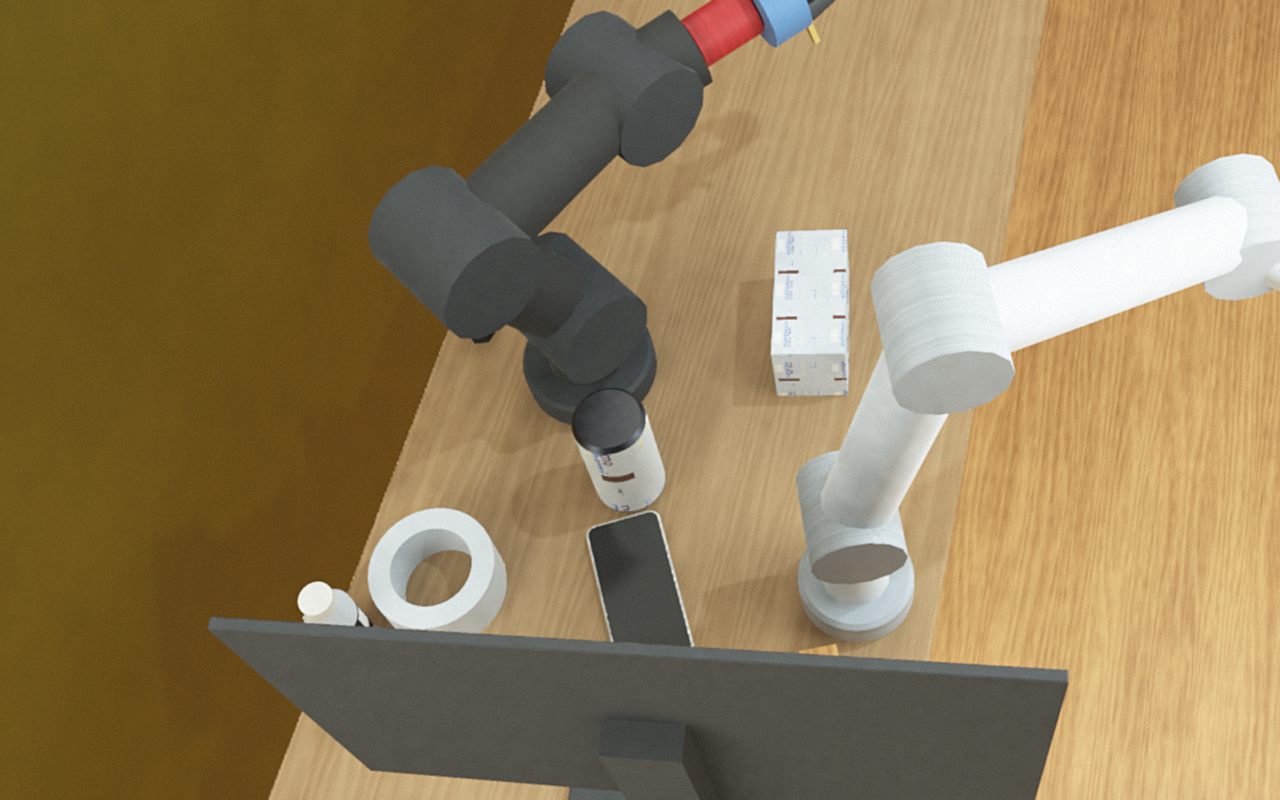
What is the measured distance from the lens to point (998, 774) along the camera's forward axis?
94.9 cm

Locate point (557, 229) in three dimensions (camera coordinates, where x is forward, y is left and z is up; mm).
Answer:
(1510, 87, 179)

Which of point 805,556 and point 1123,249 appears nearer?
point 1123,249

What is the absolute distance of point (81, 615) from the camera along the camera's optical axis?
1478 millimetres

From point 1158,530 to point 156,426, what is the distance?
1480 millimetres

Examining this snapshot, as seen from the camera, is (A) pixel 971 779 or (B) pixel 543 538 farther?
(B) pixel 543 538

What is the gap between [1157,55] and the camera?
2663 mm

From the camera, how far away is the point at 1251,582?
2.140 metres

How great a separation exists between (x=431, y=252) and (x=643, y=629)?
38.7cm

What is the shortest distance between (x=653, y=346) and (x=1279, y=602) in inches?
48.48

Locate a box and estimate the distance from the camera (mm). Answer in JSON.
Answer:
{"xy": [811, 313], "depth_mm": 1316}

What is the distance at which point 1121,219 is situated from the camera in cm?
249.6

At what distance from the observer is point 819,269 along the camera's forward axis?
4.394 feet

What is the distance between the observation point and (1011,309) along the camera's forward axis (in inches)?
35.56

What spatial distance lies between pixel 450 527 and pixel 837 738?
0.489 meters

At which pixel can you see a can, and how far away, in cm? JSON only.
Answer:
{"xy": [619, 449], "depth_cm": 122.8}

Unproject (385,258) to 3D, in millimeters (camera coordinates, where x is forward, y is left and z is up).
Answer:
(1150, 204, 113)

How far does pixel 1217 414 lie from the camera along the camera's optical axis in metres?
2.284

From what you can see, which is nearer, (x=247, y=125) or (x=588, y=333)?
(x=588, y=333)
